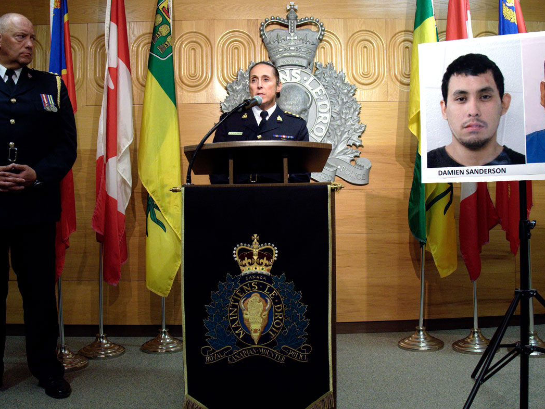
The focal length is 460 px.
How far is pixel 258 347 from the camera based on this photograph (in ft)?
5.54

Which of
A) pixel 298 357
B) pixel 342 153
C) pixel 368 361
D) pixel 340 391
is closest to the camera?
pixel 298 357

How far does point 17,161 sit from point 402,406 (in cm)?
214

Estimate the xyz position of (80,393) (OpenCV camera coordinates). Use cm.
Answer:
(-96, 94, 234)

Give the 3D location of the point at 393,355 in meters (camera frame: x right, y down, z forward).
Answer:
(0.76, 0.94, 2.86)

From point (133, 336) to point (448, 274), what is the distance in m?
2.33

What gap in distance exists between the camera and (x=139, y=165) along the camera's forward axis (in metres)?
3.03

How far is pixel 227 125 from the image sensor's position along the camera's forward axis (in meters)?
2.63

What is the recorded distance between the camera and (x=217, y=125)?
5.92ft

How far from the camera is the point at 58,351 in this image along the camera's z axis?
283 centimetres

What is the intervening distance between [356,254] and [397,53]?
1514 millimetres

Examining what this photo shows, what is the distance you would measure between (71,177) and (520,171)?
2382mm

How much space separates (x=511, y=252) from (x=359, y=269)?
1.15m

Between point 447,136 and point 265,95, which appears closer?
point 447,136

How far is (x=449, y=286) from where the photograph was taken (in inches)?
134

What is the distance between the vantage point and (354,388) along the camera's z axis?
2.31 metres

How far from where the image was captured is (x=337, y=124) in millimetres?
3331

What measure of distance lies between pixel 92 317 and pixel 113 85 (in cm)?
167

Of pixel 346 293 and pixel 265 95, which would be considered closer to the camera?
pixel 265 95

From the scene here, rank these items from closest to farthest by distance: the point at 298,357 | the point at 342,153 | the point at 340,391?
the point at 298,357, the point at 340,391, the point at 342,153

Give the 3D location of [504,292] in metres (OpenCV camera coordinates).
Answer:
(1.74, 0.66, 3.42)

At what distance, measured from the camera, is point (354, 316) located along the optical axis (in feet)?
11.1

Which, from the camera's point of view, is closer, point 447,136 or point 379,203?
point 447,136
